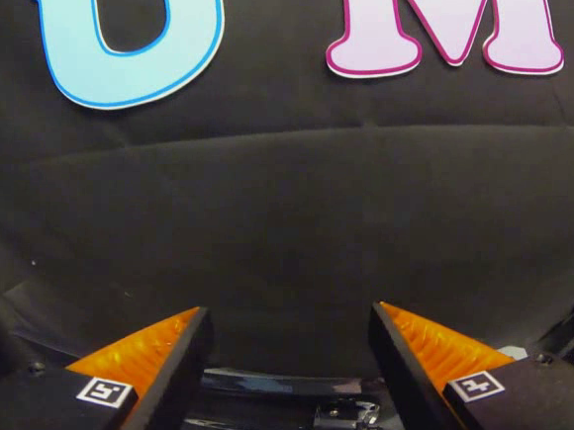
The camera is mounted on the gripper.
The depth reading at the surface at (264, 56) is 339 millimetres.
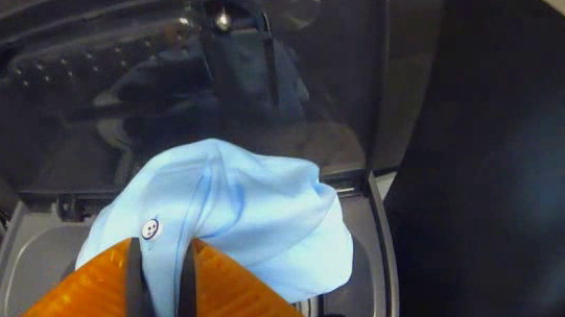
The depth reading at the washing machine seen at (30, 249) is 265 millimetres.
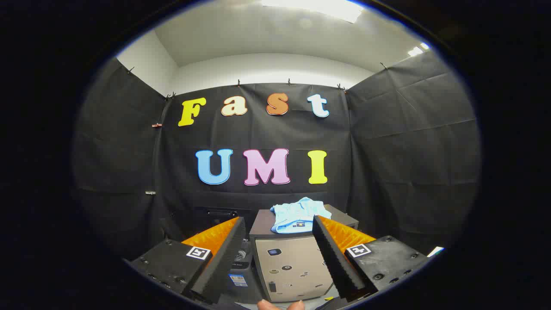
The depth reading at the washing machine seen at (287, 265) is 395 millimetres.
